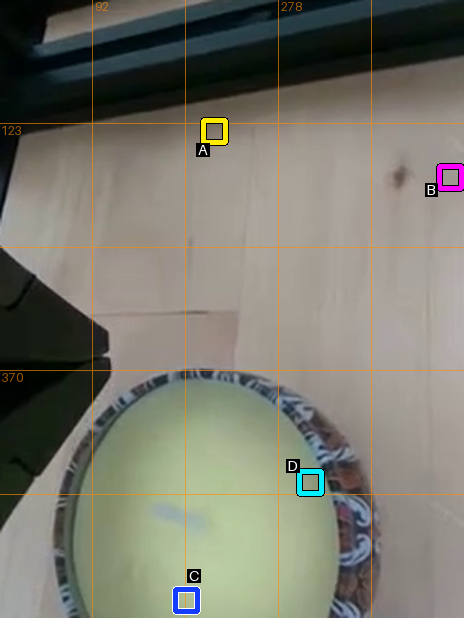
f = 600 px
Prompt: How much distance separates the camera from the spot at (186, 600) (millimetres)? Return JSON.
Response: {"result_mm": 106}

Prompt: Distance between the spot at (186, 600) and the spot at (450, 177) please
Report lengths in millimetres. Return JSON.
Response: {"result_mm": 119}

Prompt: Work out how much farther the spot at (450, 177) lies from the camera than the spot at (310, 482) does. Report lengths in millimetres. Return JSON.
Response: {"result_mm": 52}

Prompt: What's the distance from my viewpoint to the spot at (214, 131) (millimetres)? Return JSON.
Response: {"result_mm": 190}

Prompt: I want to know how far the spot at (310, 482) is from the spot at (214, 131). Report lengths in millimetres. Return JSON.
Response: {"result_mm": 123}

